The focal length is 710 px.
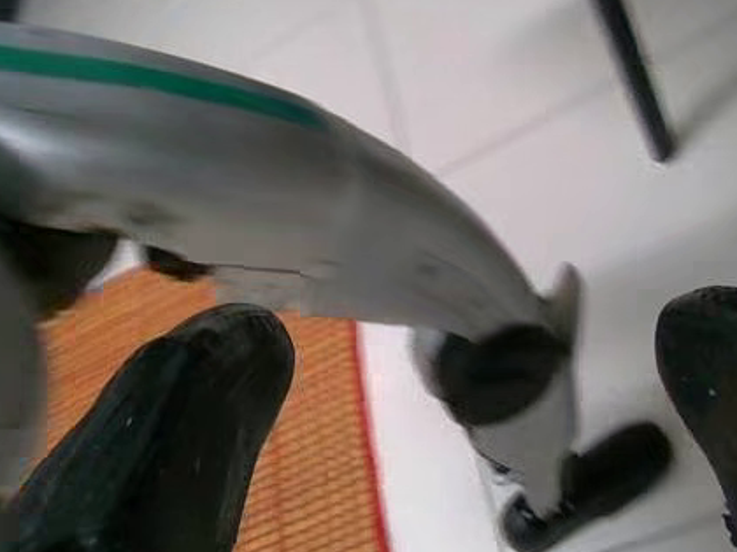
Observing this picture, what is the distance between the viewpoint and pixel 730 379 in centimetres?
8.4

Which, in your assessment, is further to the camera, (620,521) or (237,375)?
(620,521)

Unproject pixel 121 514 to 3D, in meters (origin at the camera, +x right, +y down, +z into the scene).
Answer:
(-0.021, 0.021, 0.064)

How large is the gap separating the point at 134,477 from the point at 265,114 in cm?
21.8

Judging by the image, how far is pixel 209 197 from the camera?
26.0 cm

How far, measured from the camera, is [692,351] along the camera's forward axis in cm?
9.3

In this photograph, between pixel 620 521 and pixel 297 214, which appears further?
pixel 620 521

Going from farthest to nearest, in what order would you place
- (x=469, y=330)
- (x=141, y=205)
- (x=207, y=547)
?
(x=469, y=330), (x=141, y=205), (x=207, y=547)

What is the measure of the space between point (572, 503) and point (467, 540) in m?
0.133

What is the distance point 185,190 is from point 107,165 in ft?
0.088

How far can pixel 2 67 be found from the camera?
0.231 meters

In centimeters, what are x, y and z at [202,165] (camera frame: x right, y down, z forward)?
(-5.8, -3.9, 25.2)

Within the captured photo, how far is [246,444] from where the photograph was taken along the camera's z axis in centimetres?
9.1

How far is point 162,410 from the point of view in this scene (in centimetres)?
7.2

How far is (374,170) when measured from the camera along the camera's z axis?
0.996ft

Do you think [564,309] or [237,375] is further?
[564,309]

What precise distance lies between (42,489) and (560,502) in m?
0.685

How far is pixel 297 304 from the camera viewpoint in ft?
1.089

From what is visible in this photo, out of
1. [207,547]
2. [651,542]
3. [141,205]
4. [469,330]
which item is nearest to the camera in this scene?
[207,547]

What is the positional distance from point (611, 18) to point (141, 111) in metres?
0.600

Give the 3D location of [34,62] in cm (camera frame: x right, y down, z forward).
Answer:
(-10.8, -6.9, 23.4)

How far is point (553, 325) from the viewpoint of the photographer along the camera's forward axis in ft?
1.415

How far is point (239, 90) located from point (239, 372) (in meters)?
0.203
